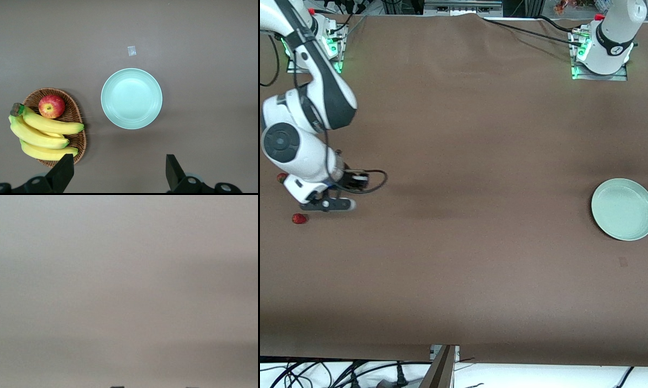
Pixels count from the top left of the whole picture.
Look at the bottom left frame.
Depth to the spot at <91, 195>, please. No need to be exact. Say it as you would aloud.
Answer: twenty-seven centimetres
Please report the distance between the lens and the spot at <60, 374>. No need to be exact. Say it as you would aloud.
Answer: thirty-two centimetres
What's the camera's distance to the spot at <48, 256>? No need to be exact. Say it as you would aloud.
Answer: thirty centimetres
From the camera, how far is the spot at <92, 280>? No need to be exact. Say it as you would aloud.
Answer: twenty-nine centimetres
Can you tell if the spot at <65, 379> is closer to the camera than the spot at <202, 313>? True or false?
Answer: false
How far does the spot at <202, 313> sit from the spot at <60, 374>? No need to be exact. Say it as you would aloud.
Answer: fifteen centimetres
